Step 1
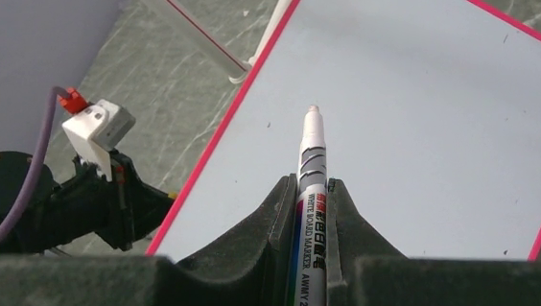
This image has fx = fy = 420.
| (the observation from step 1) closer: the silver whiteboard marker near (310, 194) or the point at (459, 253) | silver whiteboard marker near (310, 194) |
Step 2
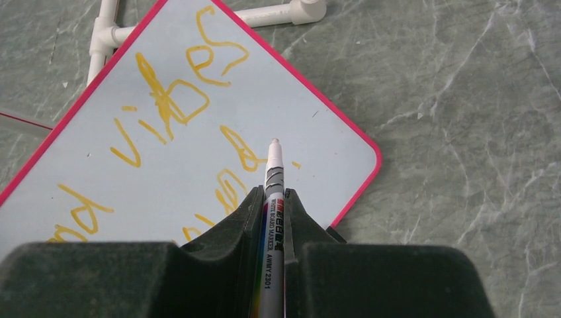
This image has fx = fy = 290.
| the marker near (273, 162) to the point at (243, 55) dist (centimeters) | 16 |
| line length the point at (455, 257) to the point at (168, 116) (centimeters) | 28 |
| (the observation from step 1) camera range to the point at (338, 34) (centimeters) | 34 |
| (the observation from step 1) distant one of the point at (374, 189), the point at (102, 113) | point at (102, 113) |
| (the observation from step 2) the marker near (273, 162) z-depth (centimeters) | 15 |
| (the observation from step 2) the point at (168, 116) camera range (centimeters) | 27 |
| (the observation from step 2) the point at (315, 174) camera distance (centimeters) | 31 |
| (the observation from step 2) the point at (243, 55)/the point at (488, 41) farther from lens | point at (488, 41) |
